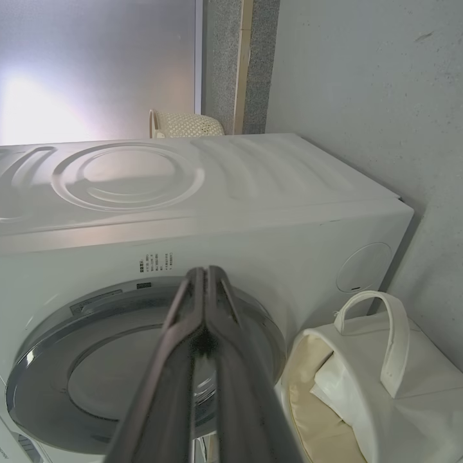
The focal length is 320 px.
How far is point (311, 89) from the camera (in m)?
0.725
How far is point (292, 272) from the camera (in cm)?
48.3
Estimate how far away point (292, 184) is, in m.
0.546
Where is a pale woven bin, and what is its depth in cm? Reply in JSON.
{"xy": [172, 124], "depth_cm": 93.5}
